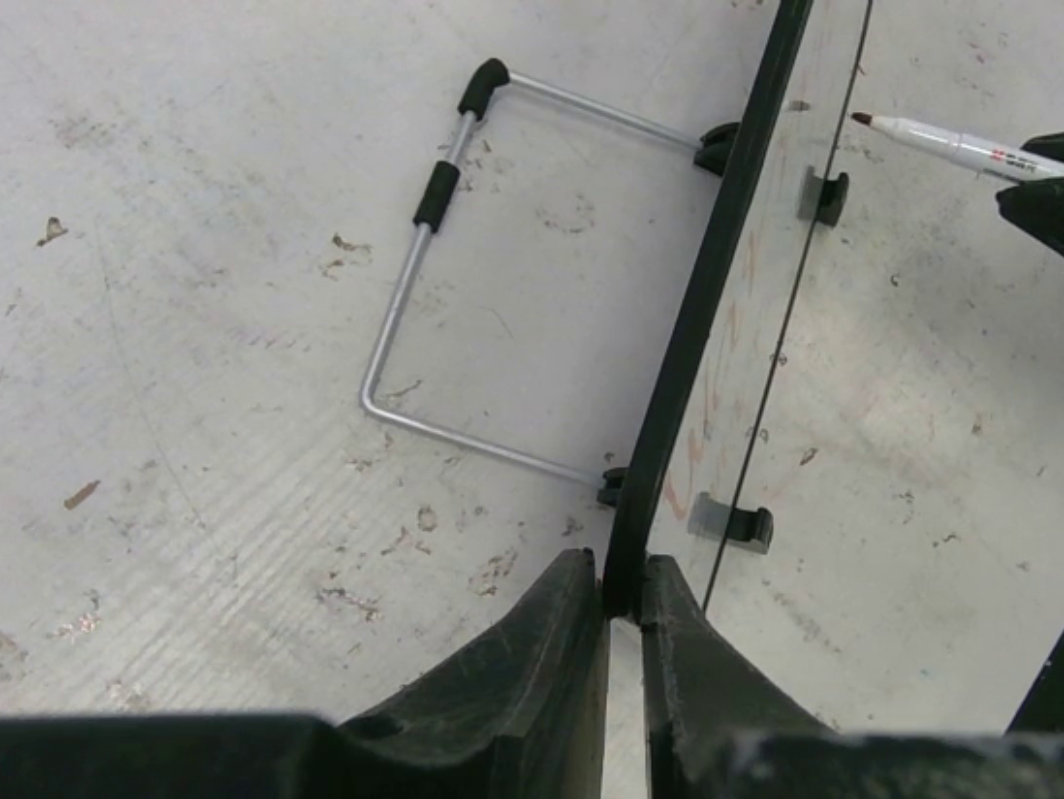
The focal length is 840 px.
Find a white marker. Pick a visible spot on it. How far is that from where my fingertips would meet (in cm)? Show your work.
Where the fingertips would meet: pixel (619, 572), depth ≈ 14.9 cm
White marker: pixel (975, 154), depth ≈ 27.1 cm
Forward = object depth - fingertip depth = 27.1 - 14.9 = 12.2 cm
Right of the fingertips ≈ 11.1 cm
Down from the fingertips ≈ -12.1 cm
Total distance = √(forward² + right² + down²) = √(12.2² + 11.1² + (-12.1)²) = 20.5 cm
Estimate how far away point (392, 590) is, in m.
0.304
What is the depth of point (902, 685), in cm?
37.0
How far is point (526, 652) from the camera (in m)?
0.096
